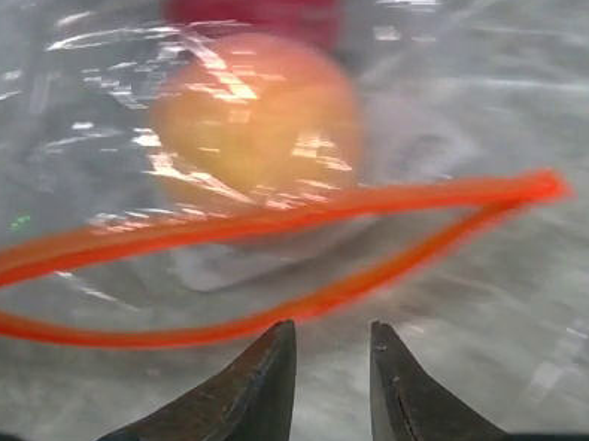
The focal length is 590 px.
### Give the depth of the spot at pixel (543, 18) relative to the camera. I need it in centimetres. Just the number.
27.7

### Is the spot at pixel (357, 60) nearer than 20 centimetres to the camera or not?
nope

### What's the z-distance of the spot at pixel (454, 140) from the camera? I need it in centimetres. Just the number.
26.2

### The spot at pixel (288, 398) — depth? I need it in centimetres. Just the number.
13.9

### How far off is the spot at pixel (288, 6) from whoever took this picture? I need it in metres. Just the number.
0.244

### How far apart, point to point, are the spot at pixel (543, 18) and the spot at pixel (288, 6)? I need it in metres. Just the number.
0.126

